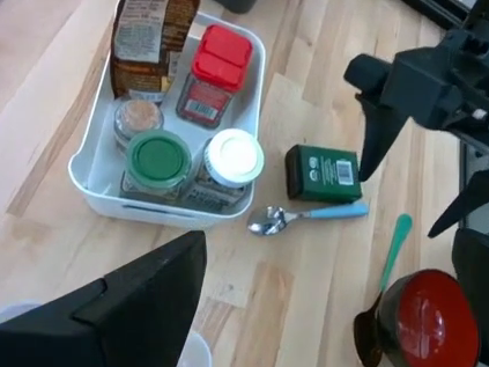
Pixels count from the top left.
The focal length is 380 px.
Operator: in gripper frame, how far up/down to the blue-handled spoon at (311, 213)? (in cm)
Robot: down by 12.0 centimetres
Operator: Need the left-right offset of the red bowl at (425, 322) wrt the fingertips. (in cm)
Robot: right by 13.0 centimetres
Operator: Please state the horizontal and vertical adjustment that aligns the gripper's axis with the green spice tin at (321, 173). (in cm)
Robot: right by 1.7 centimetres, down by 8.0 centimetres
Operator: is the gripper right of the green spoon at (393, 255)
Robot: no
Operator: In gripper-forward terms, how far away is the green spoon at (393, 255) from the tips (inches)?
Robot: 12.0 inches
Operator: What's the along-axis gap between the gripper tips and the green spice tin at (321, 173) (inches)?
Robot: 11.8 inches
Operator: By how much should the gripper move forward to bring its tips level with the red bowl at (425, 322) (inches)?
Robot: 9.2 inches
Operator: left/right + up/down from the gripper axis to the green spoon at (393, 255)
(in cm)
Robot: right by 10.7 centimetres, down by 18.9 centimetres
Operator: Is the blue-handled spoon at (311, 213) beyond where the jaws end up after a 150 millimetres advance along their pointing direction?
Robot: yes
